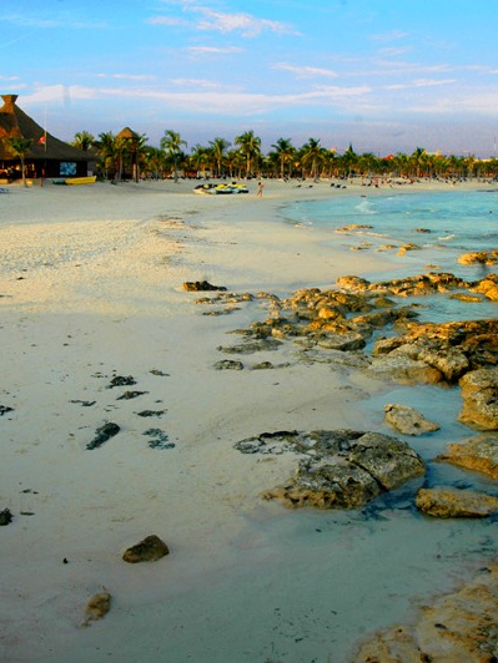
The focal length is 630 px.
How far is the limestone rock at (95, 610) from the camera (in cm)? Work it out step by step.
Opposite edges: (104, 589), (87, 626)
Real size ~ 33.4 cm
Apparent size = sqrt((104 - 87)**2 + (626 - 589)**2) = 41 px
Distance = focal length * real size / apparent size = 630 * 33.4 / 41 = 513.2 cm
